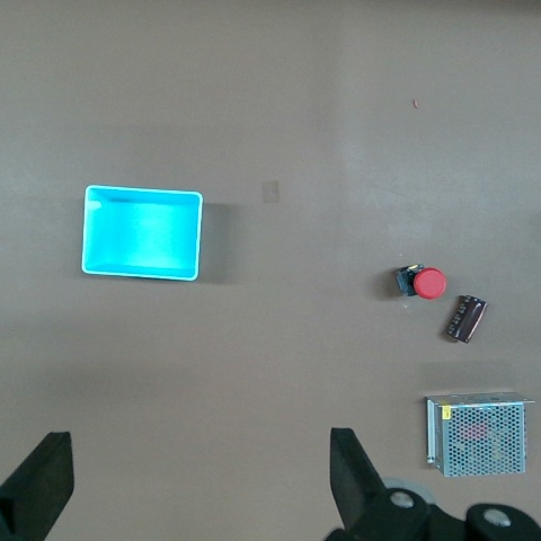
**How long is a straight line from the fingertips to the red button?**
44.7cm

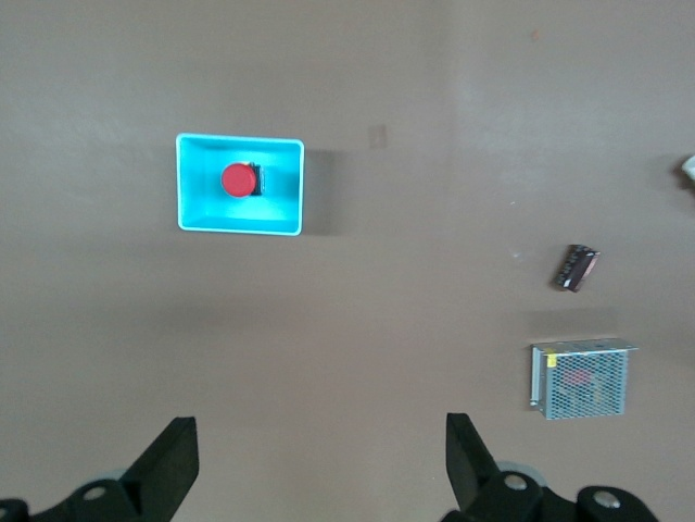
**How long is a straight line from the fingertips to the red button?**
37.1cm

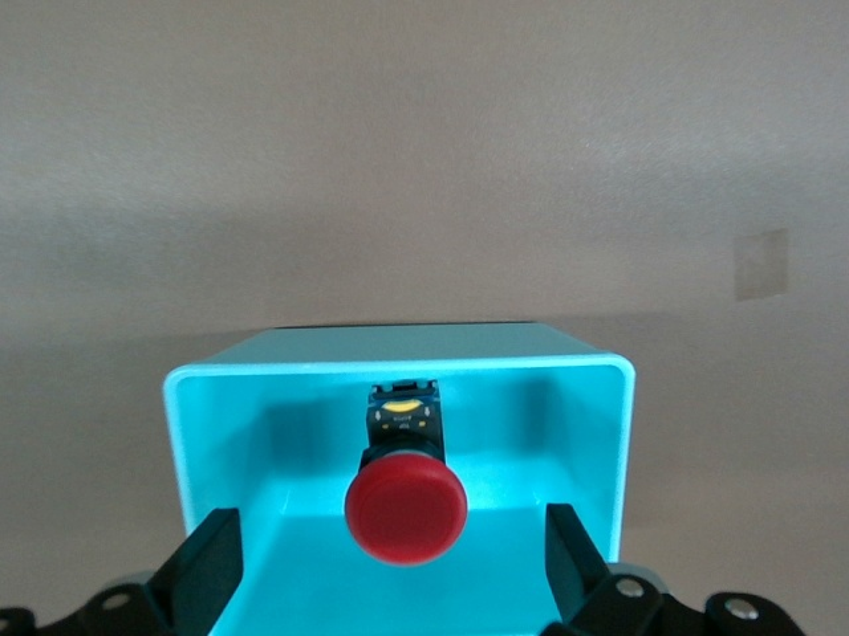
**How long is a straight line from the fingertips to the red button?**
1.3cm

